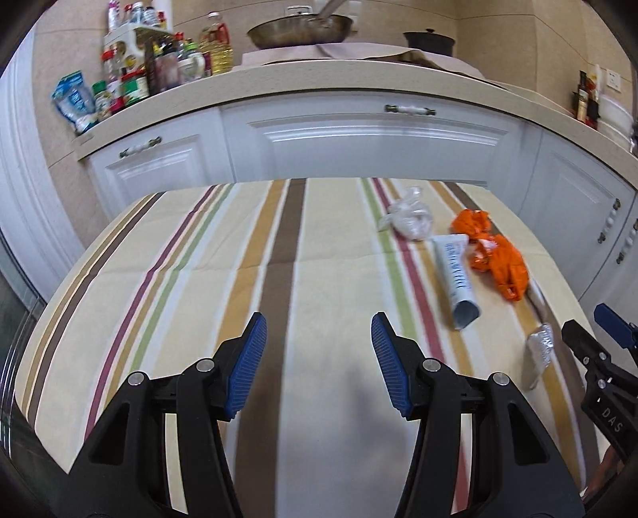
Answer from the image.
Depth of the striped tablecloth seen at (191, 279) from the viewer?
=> The striped tablecloth seen at (191, 279) sits about 24.8 centimeters away.
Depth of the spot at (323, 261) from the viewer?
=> The spot at (323, 261) sits about 25.9 centimeters away.
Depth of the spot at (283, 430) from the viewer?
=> The spot at (283, 430) sits about 13.6 centimeters away.
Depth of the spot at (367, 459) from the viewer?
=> The spot at (367, 459) sits about 11.7 centimeters away.
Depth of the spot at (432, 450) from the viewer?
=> The spot at (432, 450) sits about 4.0 centimeters away.
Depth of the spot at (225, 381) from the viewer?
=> The spot at (225, 381) sits about 7.1 centimeters away.
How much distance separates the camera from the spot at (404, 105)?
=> About 42.2 centimeters from the camera.
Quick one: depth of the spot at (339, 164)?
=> Roughly 51.0 centimeters from the viewpoint.
